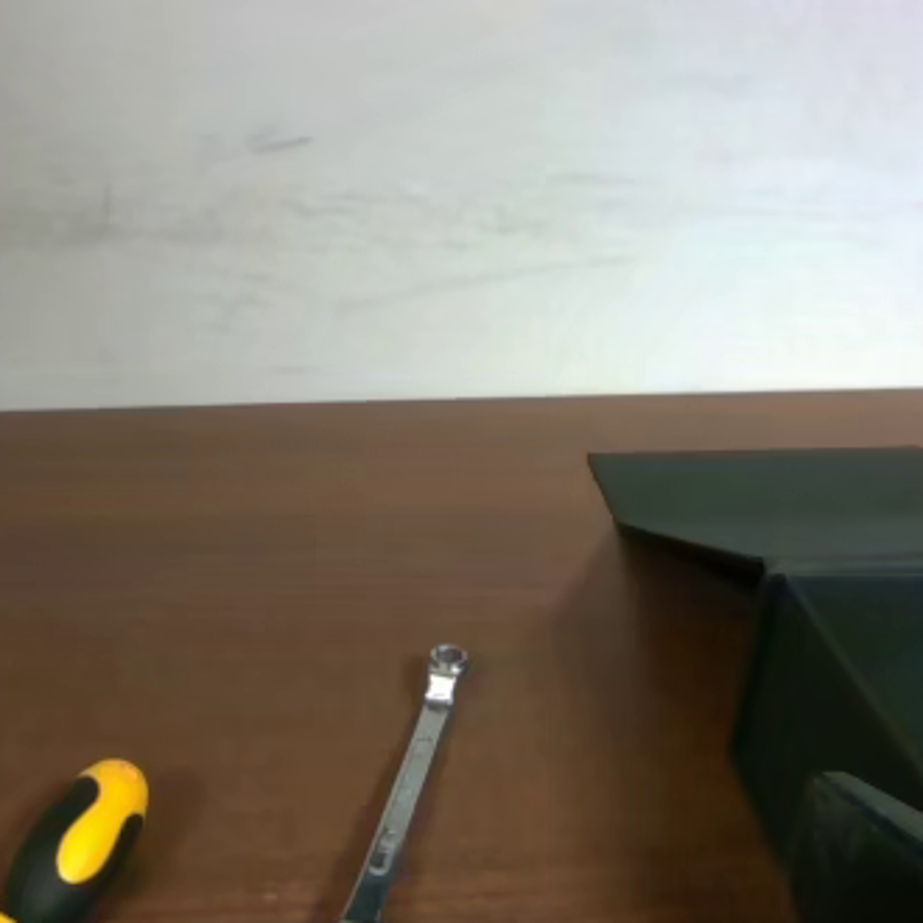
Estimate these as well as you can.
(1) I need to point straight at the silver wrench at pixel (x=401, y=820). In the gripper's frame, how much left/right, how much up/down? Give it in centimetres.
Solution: You'd move 1.1 centimetres to the right and 15.5 centimetres down.
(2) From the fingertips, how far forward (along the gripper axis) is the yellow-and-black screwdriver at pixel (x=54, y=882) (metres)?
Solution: I'd say 0.117 metres.
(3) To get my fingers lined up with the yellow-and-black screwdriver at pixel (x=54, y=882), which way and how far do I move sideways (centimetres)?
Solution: Close to 9.1 centimetres to the left.
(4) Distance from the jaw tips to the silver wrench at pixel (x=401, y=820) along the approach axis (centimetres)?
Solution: 15.4 centimetres forward.
